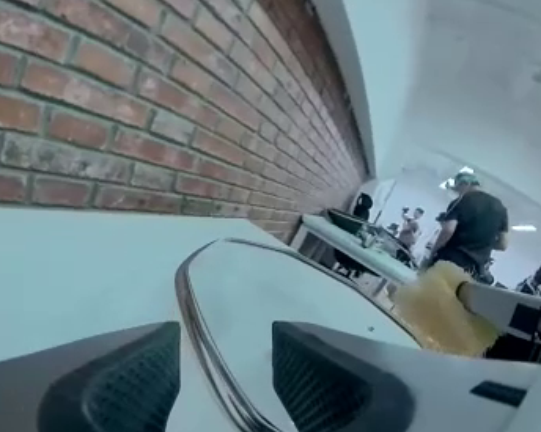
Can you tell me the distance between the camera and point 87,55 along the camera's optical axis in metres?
0.251

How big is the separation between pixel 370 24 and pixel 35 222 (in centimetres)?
111.0

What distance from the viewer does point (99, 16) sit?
0.763ft

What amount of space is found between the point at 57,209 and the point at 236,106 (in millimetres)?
486

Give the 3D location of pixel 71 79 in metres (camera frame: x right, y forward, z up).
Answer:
(-0.293, 0.249, 0.210)

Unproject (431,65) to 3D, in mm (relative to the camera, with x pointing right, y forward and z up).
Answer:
(2239, 2639, 1967)

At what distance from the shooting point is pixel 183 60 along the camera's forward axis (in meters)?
0.395

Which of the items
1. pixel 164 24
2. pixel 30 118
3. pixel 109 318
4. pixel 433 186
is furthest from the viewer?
pixel 433 186

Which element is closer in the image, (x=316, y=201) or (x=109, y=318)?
(x=109, y=318)

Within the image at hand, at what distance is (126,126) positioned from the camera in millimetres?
368

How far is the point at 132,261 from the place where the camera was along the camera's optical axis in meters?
0.263

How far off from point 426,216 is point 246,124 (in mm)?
4753

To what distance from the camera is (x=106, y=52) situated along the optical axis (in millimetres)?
272

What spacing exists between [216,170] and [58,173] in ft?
1.329

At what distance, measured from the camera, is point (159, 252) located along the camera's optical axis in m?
0.316

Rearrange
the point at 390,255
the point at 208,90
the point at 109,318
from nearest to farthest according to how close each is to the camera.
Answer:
the point at 109,318, the point at 208,90, the point at 390,255

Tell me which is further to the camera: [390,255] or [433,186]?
[433,186]

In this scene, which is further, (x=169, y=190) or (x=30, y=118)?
(x=169, y=190)

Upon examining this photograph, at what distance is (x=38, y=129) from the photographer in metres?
0.241

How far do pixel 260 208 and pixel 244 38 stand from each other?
642 mm

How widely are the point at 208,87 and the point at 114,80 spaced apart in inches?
8.73

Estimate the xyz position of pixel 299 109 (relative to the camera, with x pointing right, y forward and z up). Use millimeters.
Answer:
(119, 868, 407)

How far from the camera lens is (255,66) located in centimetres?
56.9
